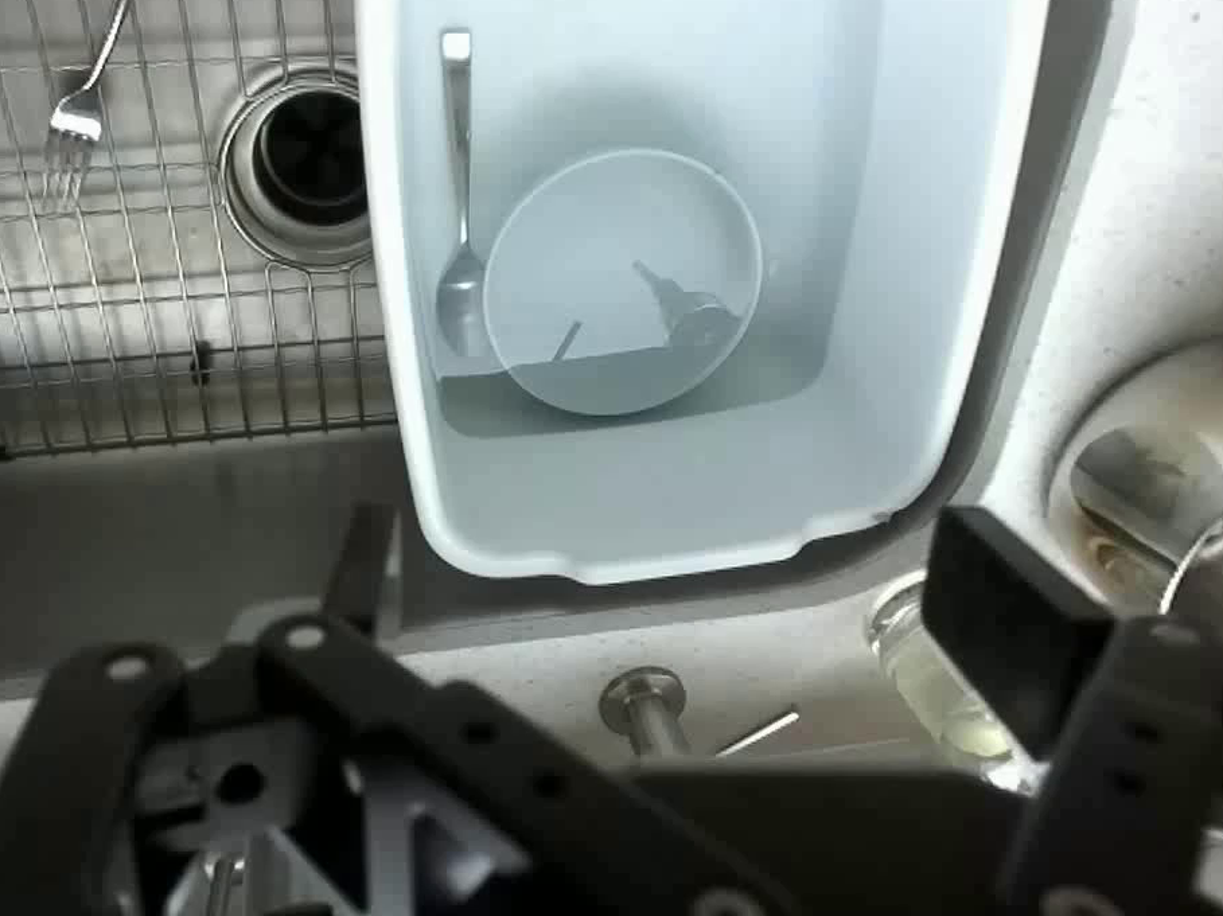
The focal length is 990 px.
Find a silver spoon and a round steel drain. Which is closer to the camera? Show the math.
Silver spoon: at (464, 275), depth ≈ 57.4 cm
Round steel drain: at (291, 167), depth ≈ 63.4 cm
Compare the depths: 57.4 < 63.4
Closer to the camera: silver spoon
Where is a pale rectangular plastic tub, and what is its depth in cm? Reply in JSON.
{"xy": [824, 66], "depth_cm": 52.4}
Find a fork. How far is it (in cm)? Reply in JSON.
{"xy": [76, 120], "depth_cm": 57.6}
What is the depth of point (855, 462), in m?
0.545
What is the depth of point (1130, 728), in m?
0.093
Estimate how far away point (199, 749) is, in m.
0.110
